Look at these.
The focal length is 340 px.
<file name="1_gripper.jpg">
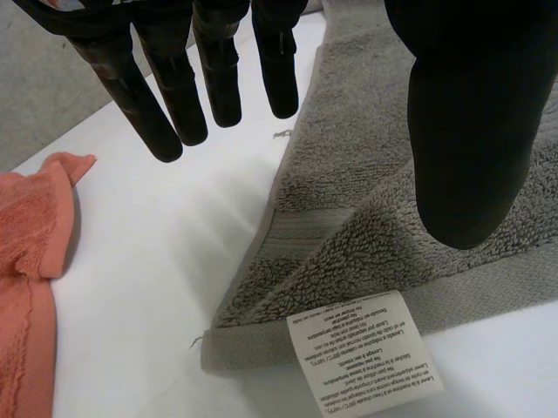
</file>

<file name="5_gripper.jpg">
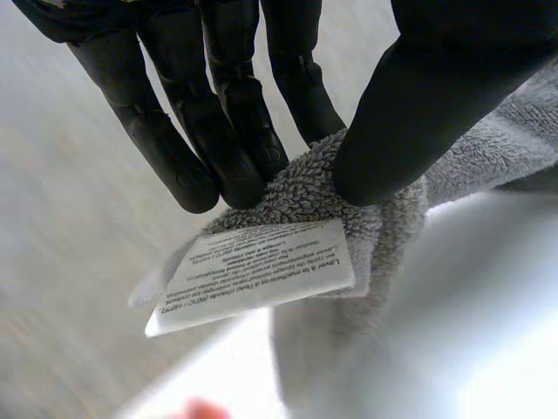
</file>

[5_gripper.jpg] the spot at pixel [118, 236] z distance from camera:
56 cm
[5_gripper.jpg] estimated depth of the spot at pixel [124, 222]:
56 cm
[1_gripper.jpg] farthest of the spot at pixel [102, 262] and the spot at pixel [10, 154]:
the spot at pixel [10, 154]
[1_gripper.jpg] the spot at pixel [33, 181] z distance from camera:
34 cm
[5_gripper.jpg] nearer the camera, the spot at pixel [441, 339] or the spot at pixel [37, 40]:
the spot at pixel [441, 339]
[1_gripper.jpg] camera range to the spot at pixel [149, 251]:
25 cm
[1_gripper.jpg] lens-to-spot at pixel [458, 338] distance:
13 cm
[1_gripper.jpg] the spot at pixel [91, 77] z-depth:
55 cm
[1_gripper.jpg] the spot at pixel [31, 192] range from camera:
32 cm
